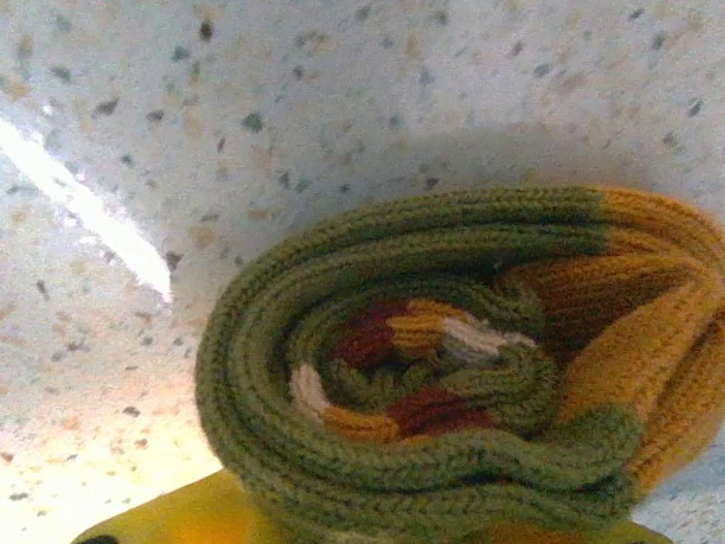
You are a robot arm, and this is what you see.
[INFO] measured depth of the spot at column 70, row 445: 11 cm.
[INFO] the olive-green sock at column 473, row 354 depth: 8 cm.
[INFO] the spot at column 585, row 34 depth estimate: 8 cm.
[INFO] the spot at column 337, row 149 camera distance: 8 cm.
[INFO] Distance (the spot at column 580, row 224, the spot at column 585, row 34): 3 cm.
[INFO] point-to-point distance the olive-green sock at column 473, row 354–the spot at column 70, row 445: 8 cm.
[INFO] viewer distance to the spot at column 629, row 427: 7 cm.
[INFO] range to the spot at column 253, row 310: 7 cm.
